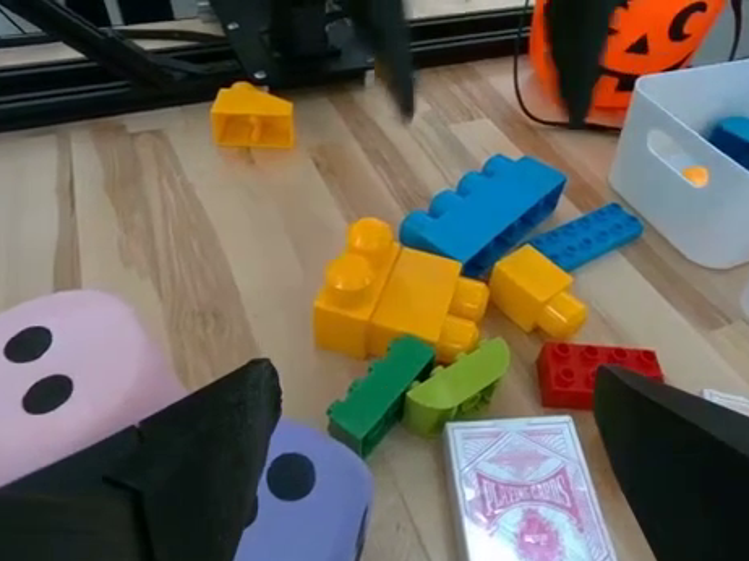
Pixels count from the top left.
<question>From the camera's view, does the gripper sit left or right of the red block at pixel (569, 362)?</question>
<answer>Left</answer>
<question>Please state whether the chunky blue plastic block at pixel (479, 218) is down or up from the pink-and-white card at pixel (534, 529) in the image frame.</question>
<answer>Up</answer>
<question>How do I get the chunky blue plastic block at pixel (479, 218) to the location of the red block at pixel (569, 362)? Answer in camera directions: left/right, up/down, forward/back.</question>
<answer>0.041 metres right, 0.088 metres down and 0.056 metres back</answer>
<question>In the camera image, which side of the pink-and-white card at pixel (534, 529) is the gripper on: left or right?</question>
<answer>Left</answer>
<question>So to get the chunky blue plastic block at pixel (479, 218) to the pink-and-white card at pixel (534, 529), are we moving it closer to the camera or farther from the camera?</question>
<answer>Closer</answer>
